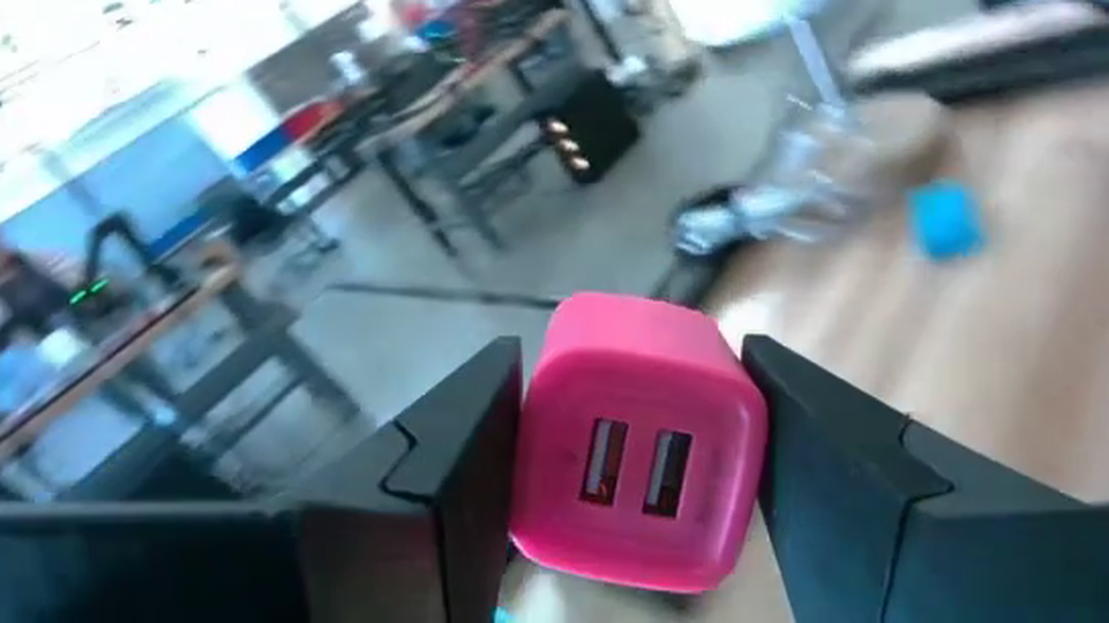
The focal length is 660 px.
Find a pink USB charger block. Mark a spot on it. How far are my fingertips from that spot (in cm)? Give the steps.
Where the fingertips would meet: at (637, 378), depth ≈ 11.0 cm
Pink USB charger block: at (641, 432), depth ≈ 8.8 cm
Forward = object depth − fingertip depth = 8.8 − 11.0 = -2.2 cm
Right of the fingertips ≈ -0.1 cm
Down from the fingertips ≈ 0.4 cm
Total distance = √(forward² + right² + down²) = √((-2.2)² + (-0.1)² + 0.4²) = 2.2 cm
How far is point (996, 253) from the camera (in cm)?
42.8
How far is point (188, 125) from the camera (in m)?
3.35
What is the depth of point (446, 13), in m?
3.54
